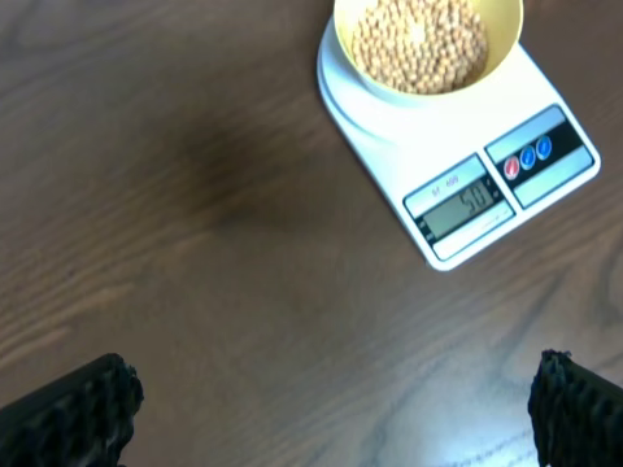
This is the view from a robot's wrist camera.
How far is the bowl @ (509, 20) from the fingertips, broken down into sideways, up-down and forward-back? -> To touch the bowl @ (509, 20), the robot must shift its gripper 11.2 centimetres to the right, 7.8 centimetres up and 23.8 centimetres forward.
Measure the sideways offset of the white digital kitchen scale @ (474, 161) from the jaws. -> The side offset from the fingertips to the white digital kitchen scale @ (474, 161) works out to 10.1 centimetres to the right.
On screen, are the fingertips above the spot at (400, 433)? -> Yes.
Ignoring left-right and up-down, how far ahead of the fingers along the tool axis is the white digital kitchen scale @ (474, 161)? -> Along the tool axis, the white digital kitchen scale @ (474, 161) sits beyond the tool tip by 23.3 centimetres.
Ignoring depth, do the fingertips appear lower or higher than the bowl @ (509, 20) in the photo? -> The fingertips are lower in the photo.
